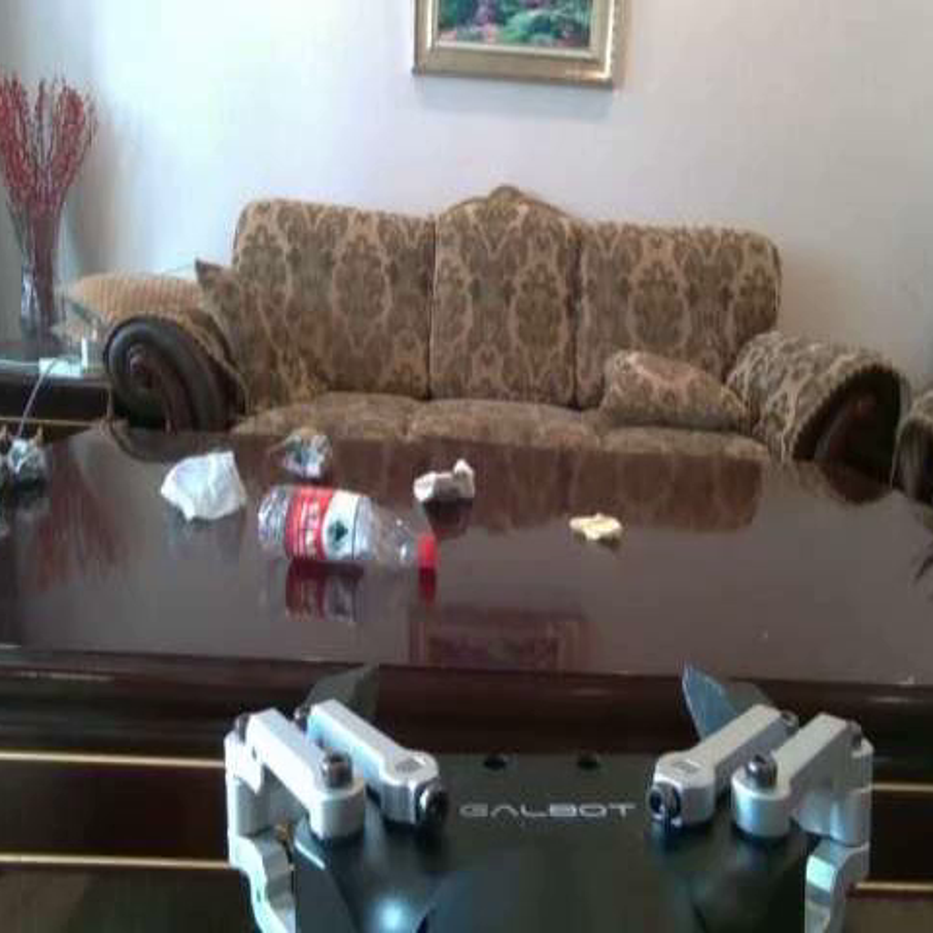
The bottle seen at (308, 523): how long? ~0.21 m
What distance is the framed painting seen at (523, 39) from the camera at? ~2.46 m
